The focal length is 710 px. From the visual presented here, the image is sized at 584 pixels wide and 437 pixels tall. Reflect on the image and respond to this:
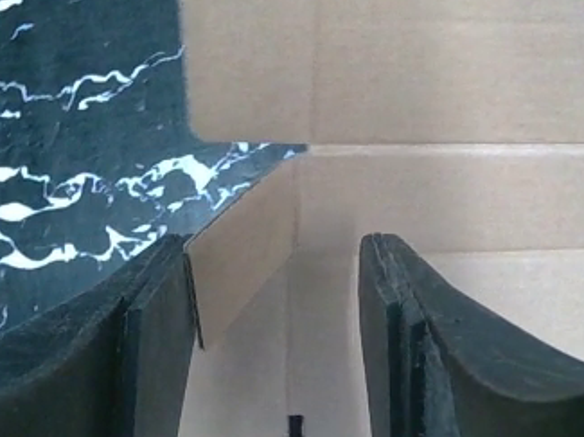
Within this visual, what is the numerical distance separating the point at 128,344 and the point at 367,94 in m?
0.080

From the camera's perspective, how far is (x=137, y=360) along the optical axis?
0.105m

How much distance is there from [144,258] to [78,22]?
164 mm

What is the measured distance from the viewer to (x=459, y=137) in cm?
16.1

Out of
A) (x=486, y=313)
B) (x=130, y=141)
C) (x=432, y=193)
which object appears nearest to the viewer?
(x=486, y=313)

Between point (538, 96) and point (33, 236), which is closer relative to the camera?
point (538, 96)

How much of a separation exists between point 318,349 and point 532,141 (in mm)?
72

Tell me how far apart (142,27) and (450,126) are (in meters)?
0.142

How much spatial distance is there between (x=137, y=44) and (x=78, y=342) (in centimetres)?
18.9

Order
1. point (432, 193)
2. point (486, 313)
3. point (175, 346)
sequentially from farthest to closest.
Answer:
point (432, 193) > point (175, 346) > point (486, 313)

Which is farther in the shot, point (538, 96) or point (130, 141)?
point (130, 141)

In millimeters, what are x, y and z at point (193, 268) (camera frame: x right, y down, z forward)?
(-20, 10, 148)

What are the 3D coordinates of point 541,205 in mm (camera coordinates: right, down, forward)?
(60, -3, 168)

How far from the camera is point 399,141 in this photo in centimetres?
16.0

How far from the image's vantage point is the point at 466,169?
16.4cm

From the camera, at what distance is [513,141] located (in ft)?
0.529

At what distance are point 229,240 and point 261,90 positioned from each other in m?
0.034

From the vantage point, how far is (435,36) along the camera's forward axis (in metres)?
0.150

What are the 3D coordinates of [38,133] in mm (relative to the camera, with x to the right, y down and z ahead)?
(-94, -32, 264)

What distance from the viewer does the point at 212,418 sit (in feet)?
0.604

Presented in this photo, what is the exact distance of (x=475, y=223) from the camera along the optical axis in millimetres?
169

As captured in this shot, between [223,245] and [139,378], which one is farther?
[223,245]

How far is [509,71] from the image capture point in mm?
154
